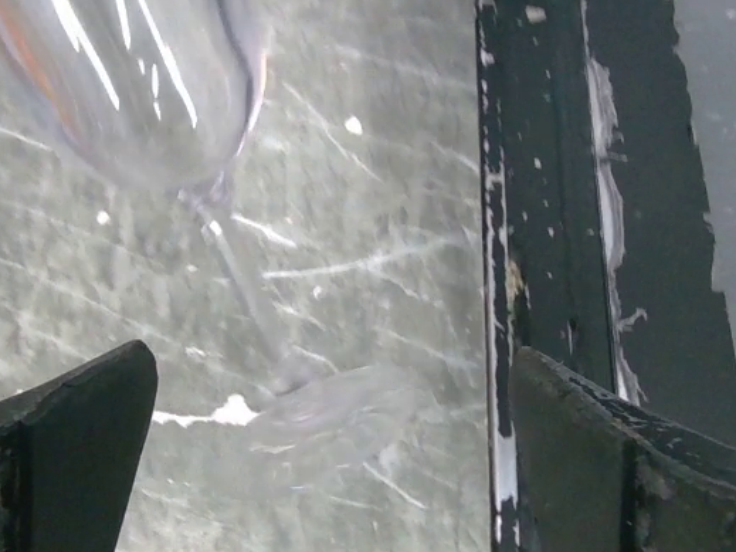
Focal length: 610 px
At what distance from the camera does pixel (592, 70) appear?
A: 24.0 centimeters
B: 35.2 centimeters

B

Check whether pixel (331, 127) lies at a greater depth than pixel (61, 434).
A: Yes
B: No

A

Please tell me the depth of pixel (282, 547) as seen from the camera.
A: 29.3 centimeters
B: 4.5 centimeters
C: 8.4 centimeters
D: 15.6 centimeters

A

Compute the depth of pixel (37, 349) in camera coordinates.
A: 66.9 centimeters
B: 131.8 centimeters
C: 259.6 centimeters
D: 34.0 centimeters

D

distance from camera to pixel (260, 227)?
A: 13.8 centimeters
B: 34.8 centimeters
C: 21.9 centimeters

B

